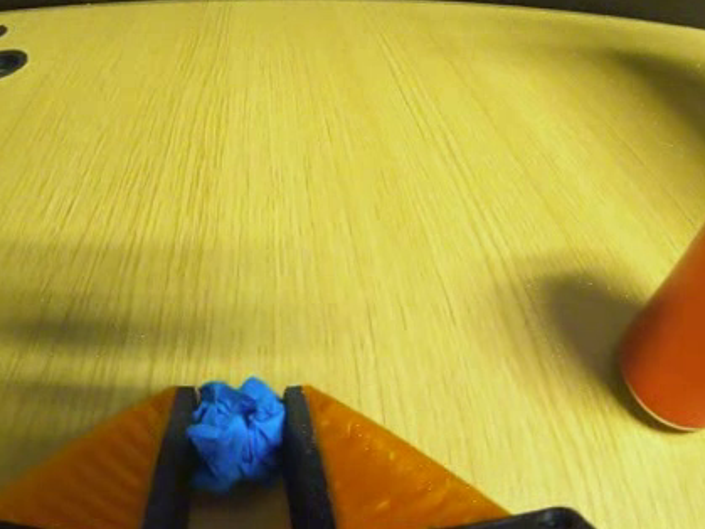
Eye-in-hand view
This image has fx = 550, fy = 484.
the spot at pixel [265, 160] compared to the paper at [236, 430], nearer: paper at [236, 430]
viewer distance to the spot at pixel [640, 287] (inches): 8.5
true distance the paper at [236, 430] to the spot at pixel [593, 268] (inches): 6.7
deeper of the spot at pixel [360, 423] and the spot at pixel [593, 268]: spot at pixel [593, 268]
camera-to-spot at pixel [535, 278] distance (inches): 8.4
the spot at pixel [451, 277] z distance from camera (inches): 8.2
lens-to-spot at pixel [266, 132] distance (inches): 10.4
